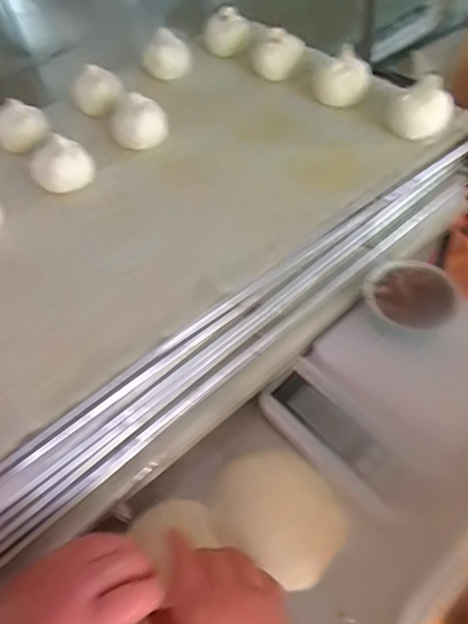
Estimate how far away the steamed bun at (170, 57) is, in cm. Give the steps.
Opposite edges: (165, 27), (165, 80)
Physical size ≈ 6.9 cm
Apparent size = 80 − 27 = 53 px
Focal length ≈ 470 px
Distance from the camera = focal length × physical size ÷ apparent size = 470 × 6.9 ÷ 53 = 61.2 cm
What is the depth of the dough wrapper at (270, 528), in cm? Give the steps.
Opposite edges: (221, 471), (335, 555)
Physical size ≈ 11.8 cm
Apparent size = √((335 − 221)² + (555 − 471)²) = 142 px
Distance from the camera = focal length × physical size ÷ apparent size = 470 × 11.8 ÷ 142 = 39.1 cm
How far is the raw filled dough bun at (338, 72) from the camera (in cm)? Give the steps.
Opposite edges: (319, 101), (362, 59)
Physical size ≈ 6.5 cm
Apparent size = √((362 − 319)² + (101 − 59)²) = 60 px
Distance from the camera = focal length × physical size ÷ apparent size = 470 × 6.5 ÷ 60 = 50.9 cm
